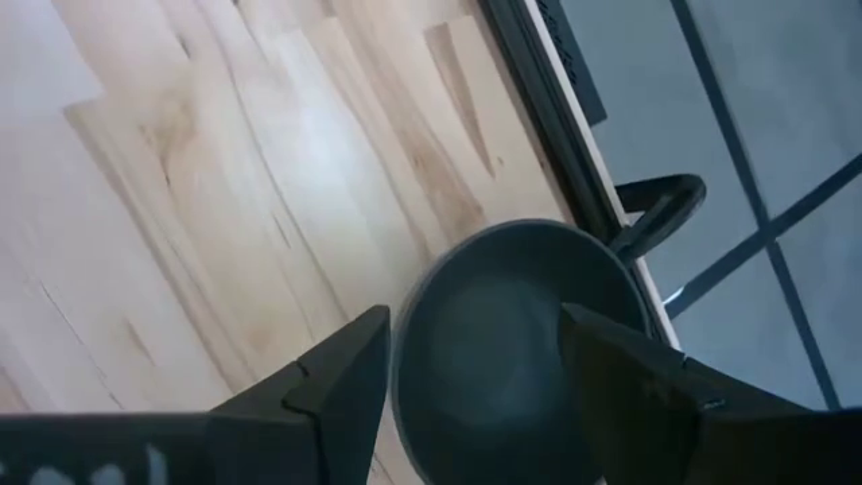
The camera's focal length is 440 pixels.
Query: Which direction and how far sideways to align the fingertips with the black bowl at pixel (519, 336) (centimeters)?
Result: 4.4 centimeters right
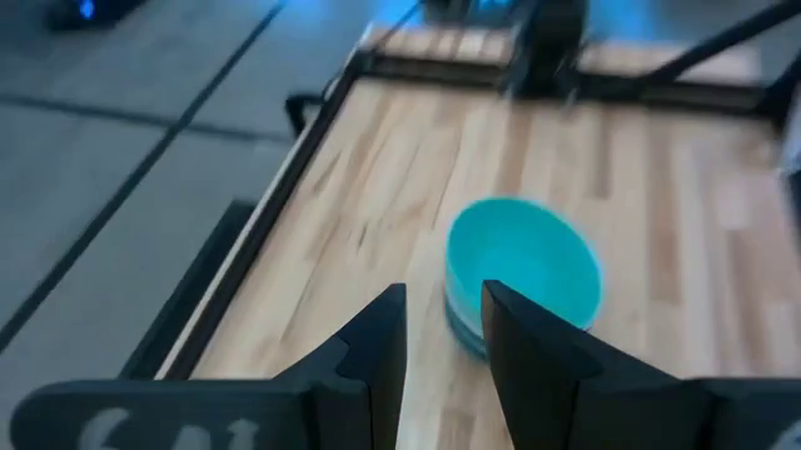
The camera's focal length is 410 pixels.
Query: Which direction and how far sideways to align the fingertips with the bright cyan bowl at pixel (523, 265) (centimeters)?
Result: 11.7 centimeters right
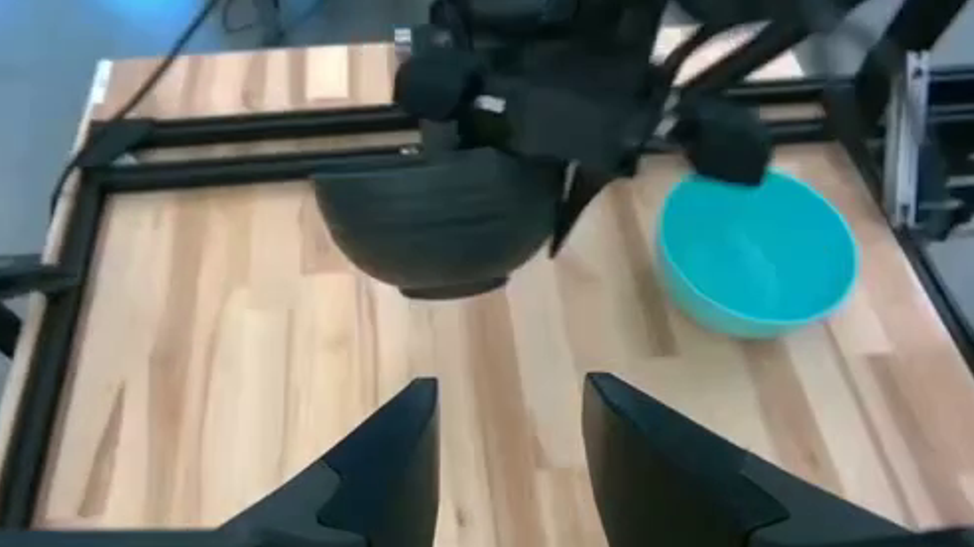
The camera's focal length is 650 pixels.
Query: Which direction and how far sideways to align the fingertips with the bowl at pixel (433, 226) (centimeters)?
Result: 1.8 centimeters left
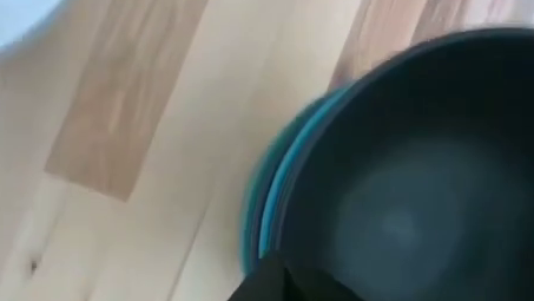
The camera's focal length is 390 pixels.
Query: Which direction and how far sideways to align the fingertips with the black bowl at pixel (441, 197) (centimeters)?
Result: 7.7 centimeters right
